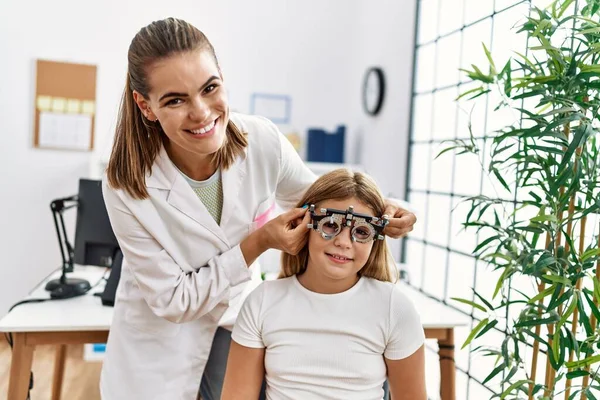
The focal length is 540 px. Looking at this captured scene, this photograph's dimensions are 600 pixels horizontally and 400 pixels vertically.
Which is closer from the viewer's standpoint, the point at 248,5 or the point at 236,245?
the point at 236,245

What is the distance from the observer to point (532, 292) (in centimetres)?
233

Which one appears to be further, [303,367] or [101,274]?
[101,274]

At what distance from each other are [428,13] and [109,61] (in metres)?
2.21

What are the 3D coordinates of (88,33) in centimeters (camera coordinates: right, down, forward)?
(-148, -117, 378)

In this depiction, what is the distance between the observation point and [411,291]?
7.63ft

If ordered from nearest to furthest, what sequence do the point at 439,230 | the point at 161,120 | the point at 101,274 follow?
the point at 161,120 → the point at 101,274 → the point at 439,230

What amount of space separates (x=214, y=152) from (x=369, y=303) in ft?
1.88

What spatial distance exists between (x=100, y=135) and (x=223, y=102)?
2864mm

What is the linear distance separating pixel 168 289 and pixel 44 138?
2874 mm

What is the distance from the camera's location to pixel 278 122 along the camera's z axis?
163 inches

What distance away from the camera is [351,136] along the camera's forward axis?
4.28m

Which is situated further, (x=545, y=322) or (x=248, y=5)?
(x=248, y=5)

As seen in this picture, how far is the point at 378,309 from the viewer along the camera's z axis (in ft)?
4.67

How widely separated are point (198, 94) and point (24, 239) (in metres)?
3.08

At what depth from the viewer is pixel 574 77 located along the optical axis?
4.09ft

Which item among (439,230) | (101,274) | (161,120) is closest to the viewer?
(161,120)

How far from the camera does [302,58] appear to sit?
13.7ft

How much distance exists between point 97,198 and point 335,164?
2142 millimetres

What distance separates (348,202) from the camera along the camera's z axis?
142cm

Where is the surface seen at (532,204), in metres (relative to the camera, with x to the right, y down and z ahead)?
(0.61, 0.01, 1.40)

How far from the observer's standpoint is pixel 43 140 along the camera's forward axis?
375 cm

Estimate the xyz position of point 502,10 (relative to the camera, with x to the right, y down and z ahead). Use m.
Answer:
(0.95, -0.89, 2.53)
